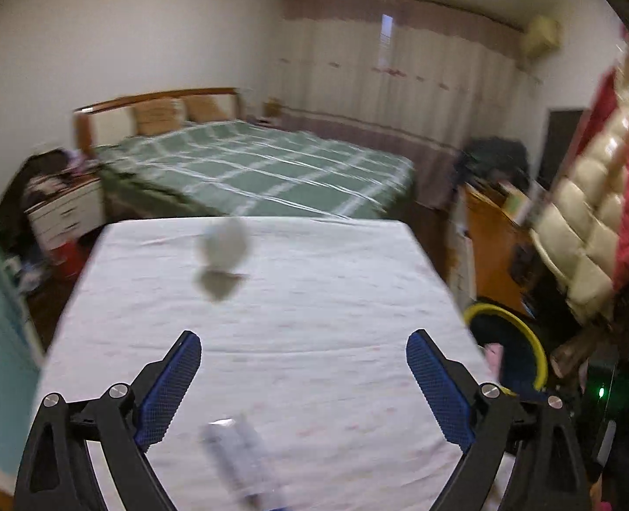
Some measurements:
Query: Distance of the yellow-rimmed bin at [517, 319] from the lens in m? Leave out the unit.
Result: 0.468
Query: Please identify which of the green checked cover at [258, 171] and the white-clothed table at [325, 306] is nearest the camera.
Result: white-clothed table
Query: Which is the closer of the two, the point at [525, 210] or the crumpled white paper ball at [227, 244]?
Result: crumpled white paper ball at [227, 244]
